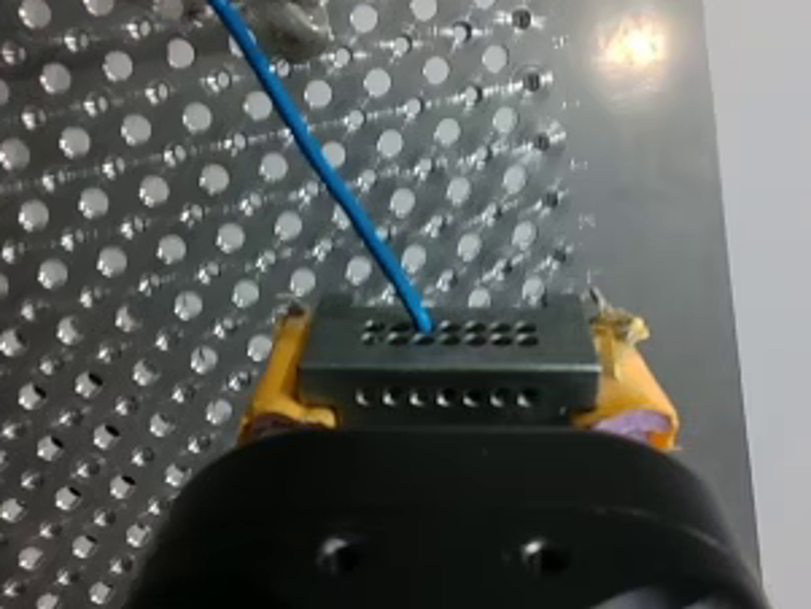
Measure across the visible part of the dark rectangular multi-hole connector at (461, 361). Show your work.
True size ≈ 4.3 cm
Edge pixels: (300, 361), (596, 361)
Apparent size = 596 - 300 = 296 px
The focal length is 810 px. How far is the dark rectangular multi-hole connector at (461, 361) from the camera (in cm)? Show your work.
Depth = focal length × true size / apparent size = 810 × 4.3 / 296 = 11.8 cm
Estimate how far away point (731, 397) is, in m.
0.340
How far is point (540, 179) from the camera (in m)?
0.309
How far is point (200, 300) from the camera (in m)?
0.282
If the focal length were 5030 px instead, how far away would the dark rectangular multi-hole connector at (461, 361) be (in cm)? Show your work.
Depth = focal length × true size / apparent size = 5030 × 4.3 / 296 = 73.1 cm
